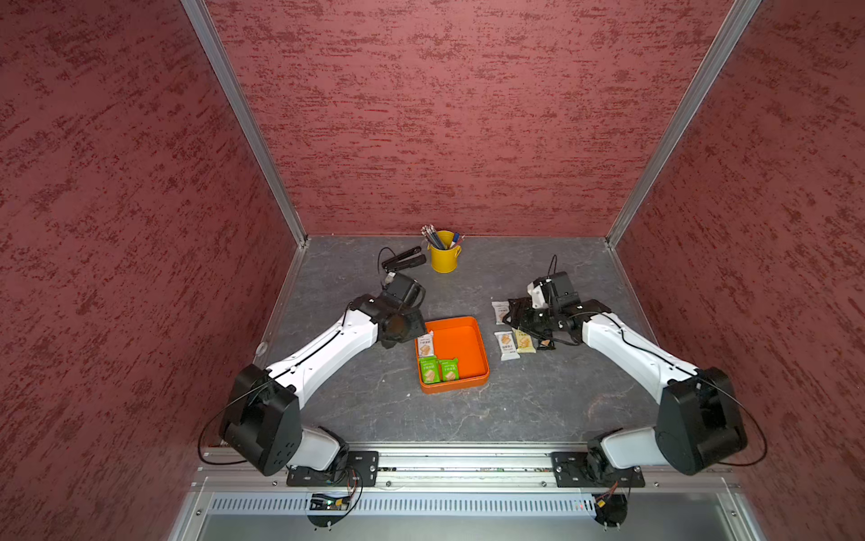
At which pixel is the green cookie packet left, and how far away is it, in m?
(430, 364), 0.883 m
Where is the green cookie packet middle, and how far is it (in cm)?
(450, 367), 89.8 cm
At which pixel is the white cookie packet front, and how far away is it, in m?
(506, 343), 0.946 m
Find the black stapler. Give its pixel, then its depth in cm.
(414, 256), 114.9 cm
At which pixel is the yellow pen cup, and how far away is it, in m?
(443, 260), 1.093 m
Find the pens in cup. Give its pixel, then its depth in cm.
(428, 231), 101.6 cm
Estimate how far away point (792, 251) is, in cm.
63.2
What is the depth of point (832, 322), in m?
0.57
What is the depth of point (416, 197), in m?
1.13
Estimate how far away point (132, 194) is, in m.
0.59
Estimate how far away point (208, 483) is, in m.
0.74
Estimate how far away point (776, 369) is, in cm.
66.2
